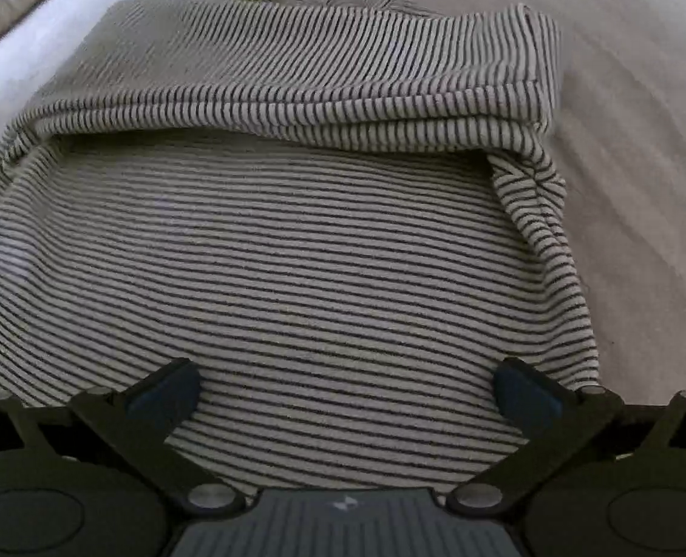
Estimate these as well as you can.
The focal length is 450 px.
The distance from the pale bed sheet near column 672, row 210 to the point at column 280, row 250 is 7.9 in.
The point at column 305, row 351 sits 5.8 in from the camera.
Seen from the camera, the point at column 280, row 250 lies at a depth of 6.4 in.
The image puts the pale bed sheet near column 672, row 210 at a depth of 7.5 in.
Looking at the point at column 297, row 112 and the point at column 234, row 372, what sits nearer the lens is the point at column 234, row 372.
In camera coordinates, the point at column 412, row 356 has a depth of 5.7 in.
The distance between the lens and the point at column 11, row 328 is 6.0 in.
